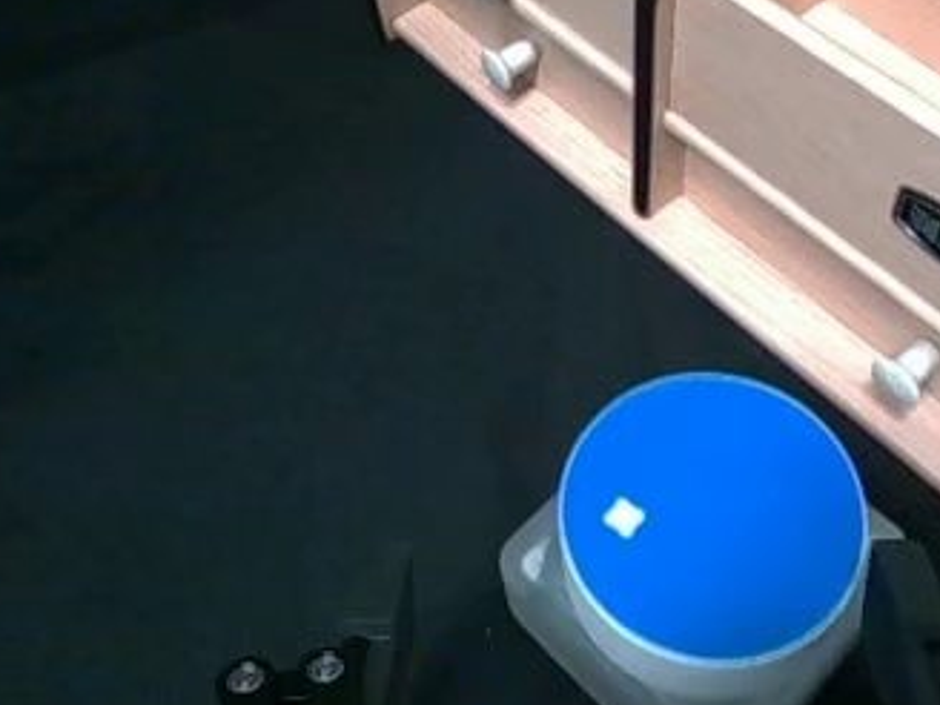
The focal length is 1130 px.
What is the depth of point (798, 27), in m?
0.219
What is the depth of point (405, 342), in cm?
28.2
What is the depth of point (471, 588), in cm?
24.4
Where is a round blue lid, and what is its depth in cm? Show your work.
Location: (715, 523)
Edge pixels: (560, 517), (866, 517)
Apparent span = 866 − 560 = 306 px
Real span ≈ 5.4 cm
Depth = focal length × real span ÷ apparent span = 1130 × 5.4 ÷ 306 = 19.9 cm
